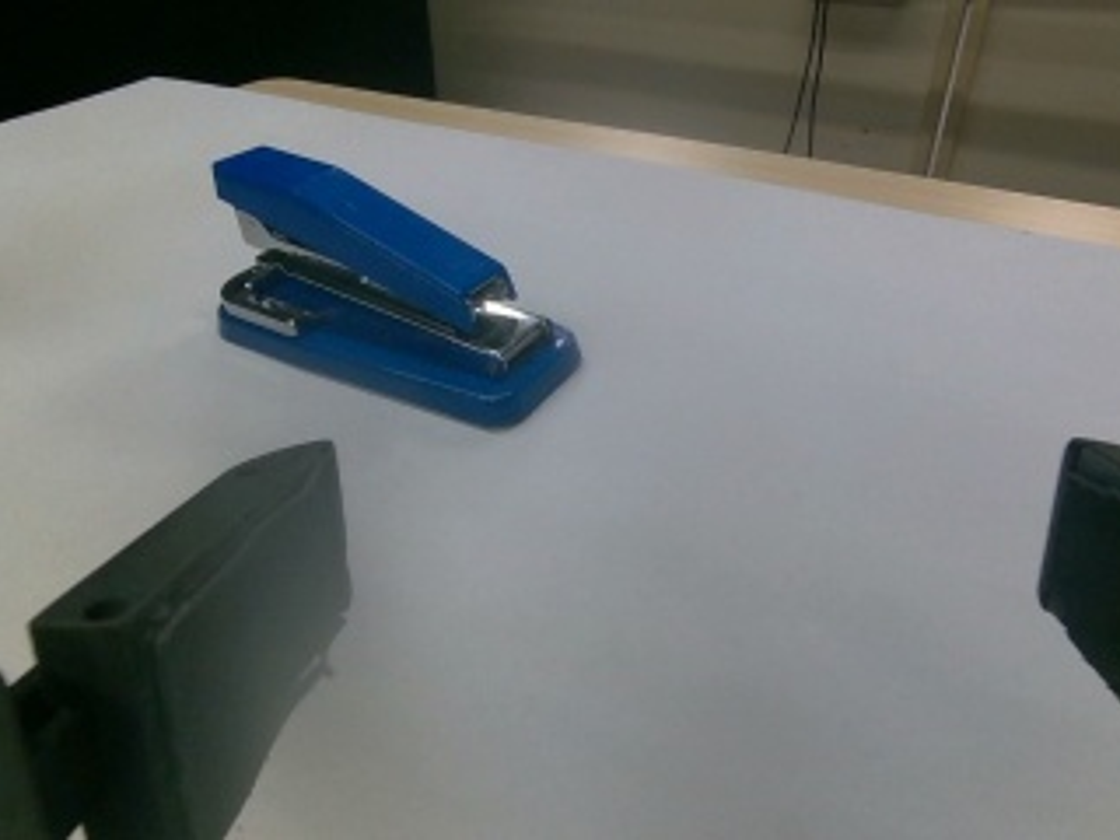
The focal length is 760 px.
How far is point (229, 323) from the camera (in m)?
0.270
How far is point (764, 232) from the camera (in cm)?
33.7
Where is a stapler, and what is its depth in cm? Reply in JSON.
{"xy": [372, 299], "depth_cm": 25.0}
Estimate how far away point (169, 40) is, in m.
0.874
